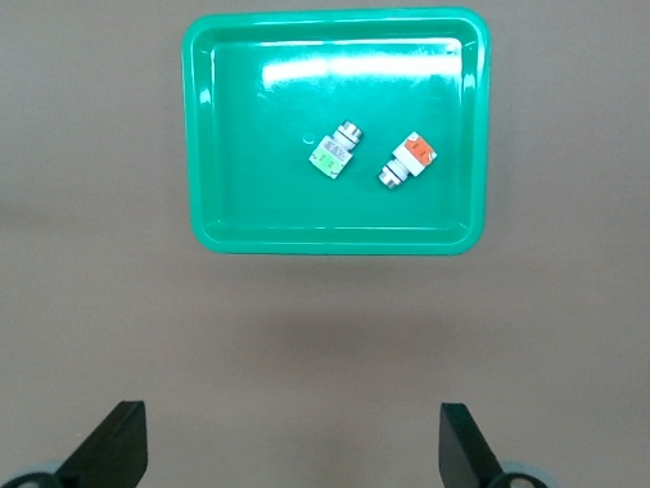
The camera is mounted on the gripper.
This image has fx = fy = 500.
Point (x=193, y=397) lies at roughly 65.0 cm from the camera.
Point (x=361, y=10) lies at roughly 51.4 cm from the camera.
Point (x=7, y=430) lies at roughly 68.7 cm from the camera.
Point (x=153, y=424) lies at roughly 66.4 cm from the camera.
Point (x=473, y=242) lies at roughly 54.9 cm from the camera.
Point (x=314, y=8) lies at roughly 54.0 cm from the camera.
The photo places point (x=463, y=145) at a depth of 55.0 cm.
